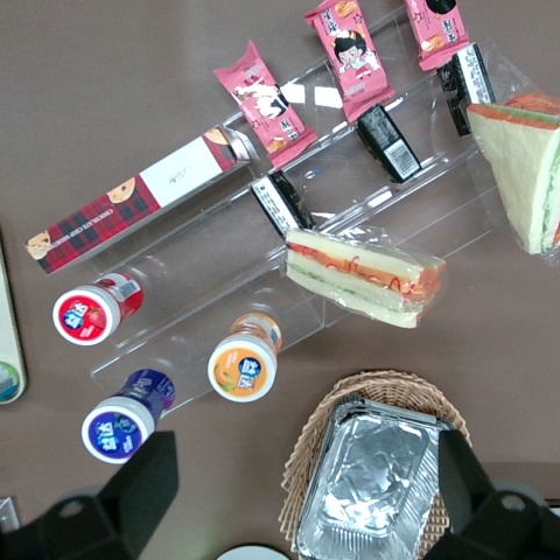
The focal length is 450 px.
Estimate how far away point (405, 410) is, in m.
0.56
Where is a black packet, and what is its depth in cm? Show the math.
Location: (385, 142)
Edge pixels: (365, 112), (409, 178)
Apparent span = √((409 - 365)² + (178 - 112)²) = 79 px
Actual span ≈ 7.2 cm
Depth = focal length · actual span / apparent span = 450 · 7.2 / 79 = 41.0 cm
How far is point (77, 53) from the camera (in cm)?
52.1
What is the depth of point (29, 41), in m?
0.52
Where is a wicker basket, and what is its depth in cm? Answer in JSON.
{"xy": [400, 390], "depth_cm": 58.2}
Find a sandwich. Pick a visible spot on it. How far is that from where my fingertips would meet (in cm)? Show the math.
Where the fingertips would meet: pixel (311, 435), depth ≈ 15.5 cm
Sandwich: pixel (540, 140), depth ≈ 31.8 cm
Forward = object depth - fingertip depth = 31.8 - 15.5 = 16.3 cm
Right of the fingertips ≈ 15.3 cm
Down from the fingertips ≈ -15.3 cm
Total distance = √(forward² + right² + down²) = √(16.3² + 15.3² + (-15.3)²) = 27.1 cm
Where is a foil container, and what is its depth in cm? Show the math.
Location: (372, 492)
Edge pixels: (313, 473), (432, 503)
Apparent span = √((432 - 313)² + (503 - 473)²) = 123 px
Actual span ≈ 16.5 cm
Depth = focal length · actual span / apparent span = 450 · 16.5 / 123 = 60.4 cm
